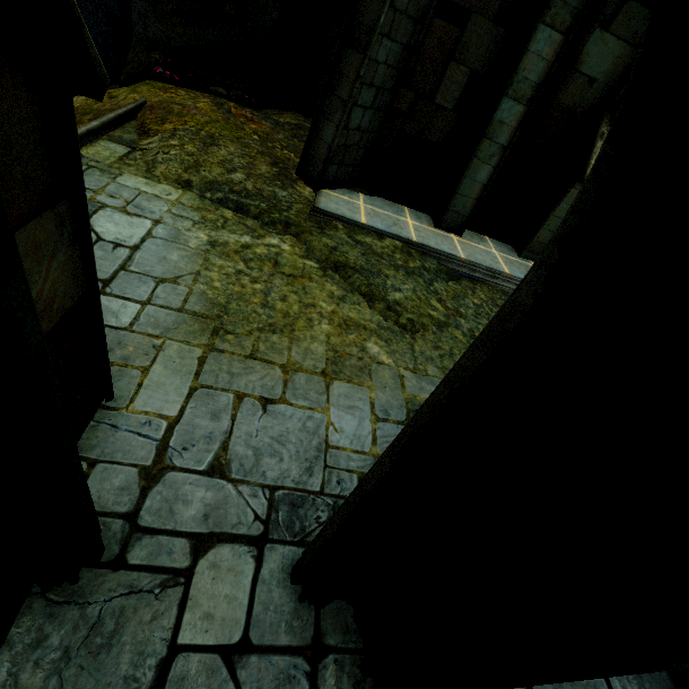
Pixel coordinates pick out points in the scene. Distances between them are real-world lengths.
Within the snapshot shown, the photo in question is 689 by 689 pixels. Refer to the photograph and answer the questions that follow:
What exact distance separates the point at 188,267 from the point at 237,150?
3.89m

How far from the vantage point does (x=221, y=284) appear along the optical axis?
4.82 metres

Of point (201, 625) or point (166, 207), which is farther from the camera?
point (166, 207)

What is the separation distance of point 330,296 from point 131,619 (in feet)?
13.7

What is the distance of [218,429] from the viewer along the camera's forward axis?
336cm

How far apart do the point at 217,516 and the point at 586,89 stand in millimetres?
9563

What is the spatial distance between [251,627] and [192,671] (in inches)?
15.3

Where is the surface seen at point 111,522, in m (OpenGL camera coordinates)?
(-1.66, -1.27, -2.59)

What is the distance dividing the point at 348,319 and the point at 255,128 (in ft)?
19.8

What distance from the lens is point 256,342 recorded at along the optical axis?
4.29 m

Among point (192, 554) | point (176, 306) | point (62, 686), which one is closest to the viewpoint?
point (62, 686)

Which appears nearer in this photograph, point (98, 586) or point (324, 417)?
point (98, 586)

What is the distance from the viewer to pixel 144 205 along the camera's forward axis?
18.1 ft

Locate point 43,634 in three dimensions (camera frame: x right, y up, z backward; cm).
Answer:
(-175, -169, -211)

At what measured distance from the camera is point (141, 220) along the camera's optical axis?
520 cm

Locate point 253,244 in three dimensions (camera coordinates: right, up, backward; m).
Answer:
(-1.43, 1.57, -5.74)

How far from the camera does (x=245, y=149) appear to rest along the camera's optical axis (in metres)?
7.55

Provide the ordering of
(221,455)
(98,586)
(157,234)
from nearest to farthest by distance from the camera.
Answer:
(98,586) < (221,455) < (157,234)

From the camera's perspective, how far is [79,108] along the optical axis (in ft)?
26.7

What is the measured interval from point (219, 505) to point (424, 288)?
4.93 meters

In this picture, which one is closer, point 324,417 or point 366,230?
point 324,417

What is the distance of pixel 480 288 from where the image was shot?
294 inches

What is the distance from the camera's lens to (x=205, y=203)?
6108 millimetres
